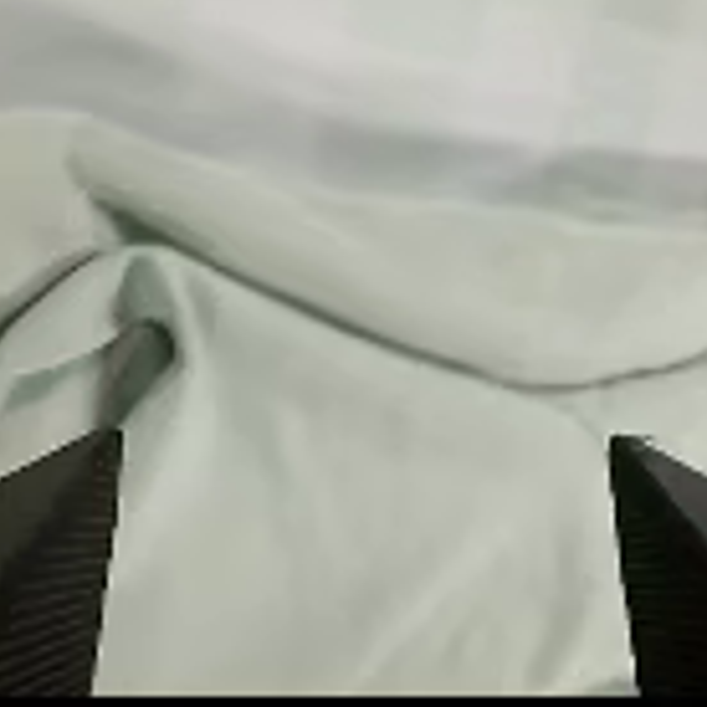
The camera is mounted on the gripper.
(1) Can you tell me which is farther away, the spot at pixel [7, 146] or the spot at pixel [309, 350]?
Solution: The spot at pixel [309, 350]
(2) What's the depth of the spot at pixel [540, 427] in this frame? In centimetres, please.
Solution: 34.4 cm
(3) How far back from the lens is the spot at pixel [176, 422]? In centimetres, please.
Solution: 26.0 cm
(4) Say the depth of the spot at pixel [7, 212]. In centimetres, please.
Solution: 22.0 cm
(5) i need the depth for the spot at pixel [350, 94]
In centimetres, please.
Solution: 25.8 cm
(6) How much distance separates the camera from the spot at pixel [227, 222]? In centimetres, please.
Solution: 25.0 cm
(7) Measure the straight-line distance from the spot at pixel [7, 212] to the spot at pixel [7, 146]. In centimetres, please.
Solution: 1.2 cm
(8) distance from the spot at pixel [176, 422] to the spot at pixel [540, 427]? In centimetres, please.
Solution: 12.3 cm
